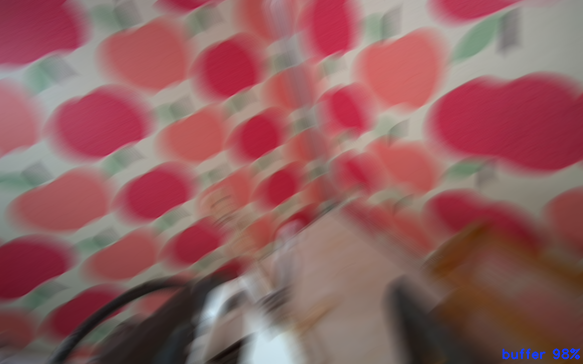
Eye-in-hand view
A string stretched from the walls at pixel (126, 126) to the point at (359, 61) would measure twenty-three inches.
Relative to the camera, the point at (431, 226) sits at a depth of twenty inches.
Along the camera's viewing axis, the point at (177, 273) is twenty-eight inches out.
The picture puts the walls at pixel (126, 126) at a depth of twenty inches.
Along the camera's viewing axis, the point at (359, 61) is nineteen inches out.
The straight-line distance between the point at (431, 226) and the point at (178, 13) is thirty-one inches.
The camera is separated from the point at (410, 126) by seventeen inches.
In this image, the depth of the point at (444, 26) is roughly twelve inches.
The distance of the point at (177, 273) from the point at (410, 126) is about thirty-two inches.
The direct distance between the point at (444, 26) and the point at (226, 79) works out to twenty inches.
